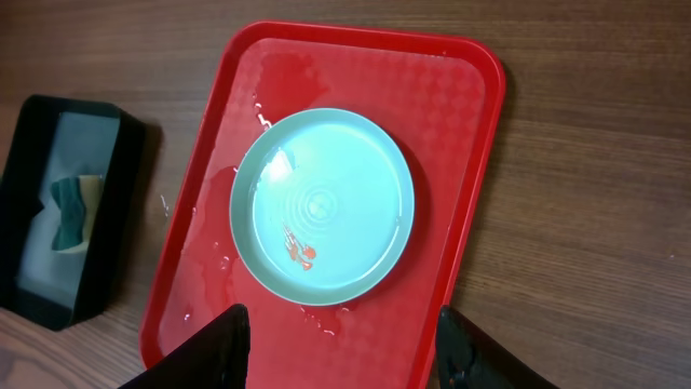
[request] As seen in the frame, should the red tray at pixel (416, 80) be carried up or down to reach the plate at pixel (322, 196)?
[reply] down
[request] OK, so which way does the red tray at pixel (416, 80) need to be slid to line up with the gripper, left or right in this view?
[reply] left
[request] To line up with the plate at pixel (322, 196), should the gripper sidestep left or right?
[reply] left
